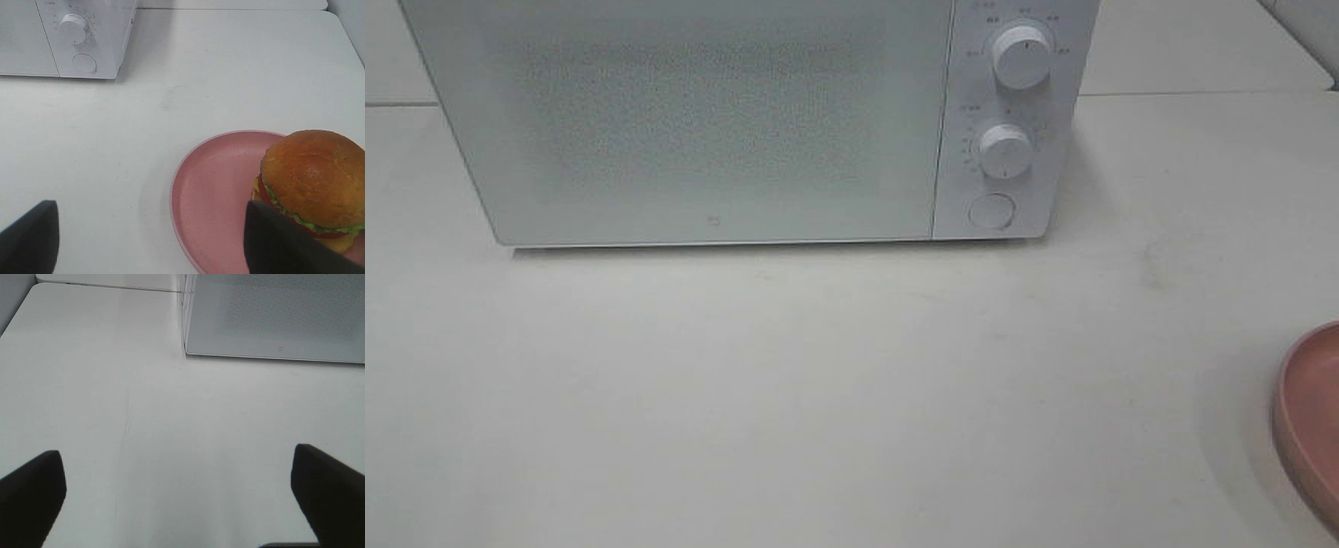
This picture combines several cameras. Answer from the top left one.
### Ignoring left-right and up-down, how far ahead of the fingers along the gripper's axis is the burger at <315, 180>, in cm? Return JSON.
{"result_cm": 15.3}

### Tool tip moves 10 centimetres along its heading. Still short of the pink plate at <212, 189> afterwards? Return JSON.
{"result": true}

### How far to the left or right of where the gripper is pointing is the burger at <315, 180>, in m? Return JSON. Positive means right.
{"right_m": 0.144}

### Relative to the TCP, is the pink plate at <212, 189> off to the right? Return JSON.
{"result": true}

